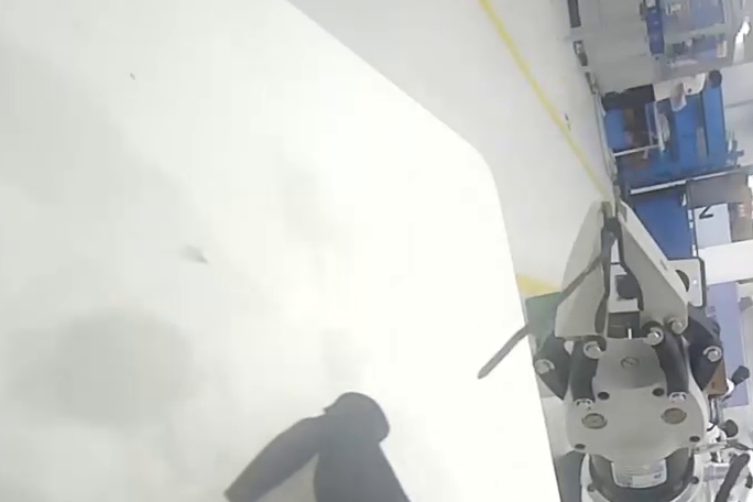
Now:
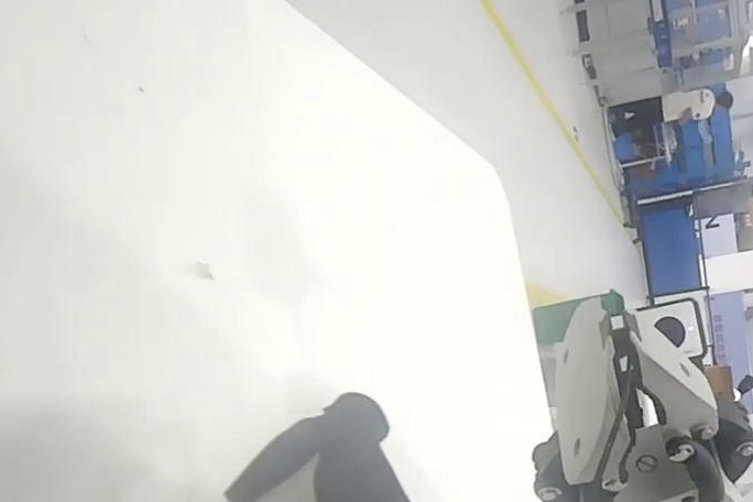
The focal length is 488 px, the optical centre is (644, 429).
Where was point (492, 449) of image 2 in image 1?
[484, 434]
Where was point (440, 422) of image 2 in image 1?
[433, 405]
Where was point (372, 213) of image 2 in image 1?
[363, 197]
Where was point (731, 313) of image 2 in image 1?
[725, 304]
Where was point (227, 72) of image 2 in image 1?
[217, 56]
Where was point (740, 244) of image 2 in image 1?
[734, 235]
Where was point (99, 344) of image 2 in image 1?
[100, 320]
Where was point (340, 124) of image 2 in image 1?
[330, 109]
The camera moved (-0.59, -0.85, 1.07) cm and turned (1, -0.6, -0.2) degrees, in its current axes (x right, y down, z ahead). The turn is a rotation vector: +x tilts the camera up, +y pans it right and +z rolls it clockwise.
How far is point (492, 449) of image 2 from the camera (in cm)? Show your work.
Match in image 1: (484, 434)
Lens distortion: small
Corrected for the turn = (484, 434) rotated by (-1, 0.6, 0.2) degrees = (490, 442)
Disparity in y = 442 − 449 = -7 px, too small to triangulate
Depth ≈ 53.2 cm
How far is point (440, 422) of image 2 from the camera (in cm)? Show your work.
Match in image 1: (433, 405)
Lens distortion: small
Corrected for the turn = (433, 405) rotated by (-1, 0.6, 0.2) degrees = (439, 413)
Disparity in y = 413 − 422 = -9 px, too small to triangulate
Depth ≈ 44.2 cm
